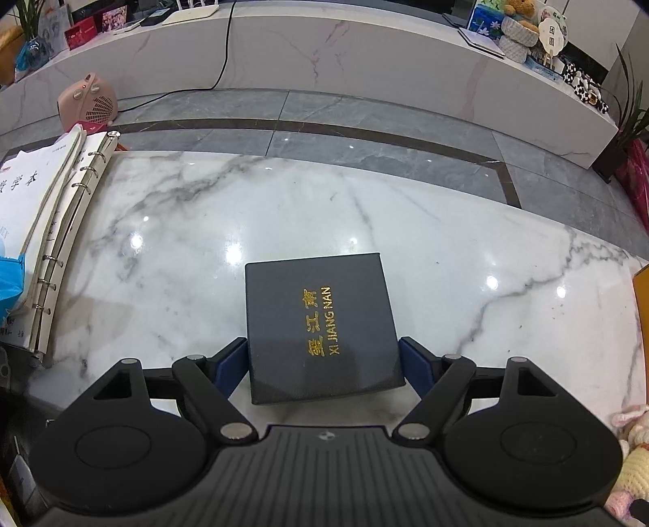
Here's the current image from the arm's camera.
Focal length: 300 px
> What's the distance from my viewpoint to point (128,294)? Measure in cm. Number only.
17.8
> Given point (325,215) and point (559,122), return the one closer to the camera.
point (325,215)
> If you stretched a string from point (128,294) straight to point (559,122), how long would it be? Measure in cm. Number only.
142.7
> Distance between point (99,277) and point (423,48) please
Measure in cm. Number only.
104.4
